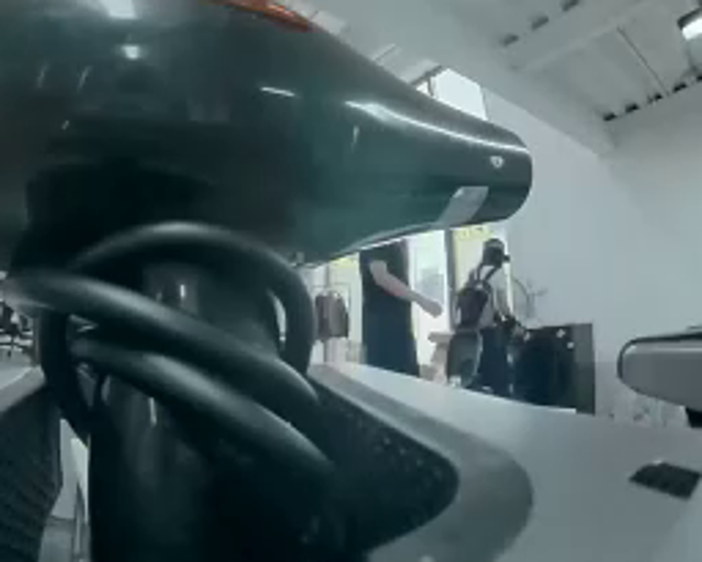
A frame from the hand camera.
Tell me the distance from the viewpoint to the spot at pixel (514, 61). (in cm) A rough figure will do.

About 260 centimeters.

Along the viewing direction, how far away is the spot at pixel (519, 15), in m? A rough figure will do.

2.28 meters.

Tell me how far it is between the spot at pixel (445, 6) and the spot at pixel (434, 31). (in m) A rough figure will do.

Best guess: 0.17 meters.

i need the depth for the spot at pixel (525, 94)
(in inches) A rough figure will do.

It's 110 inches away.

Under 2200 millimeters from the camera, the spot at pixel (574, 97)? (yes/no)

no

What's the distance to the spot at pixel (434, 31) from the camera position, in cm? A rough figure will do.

Estimated at 216 centimeters.

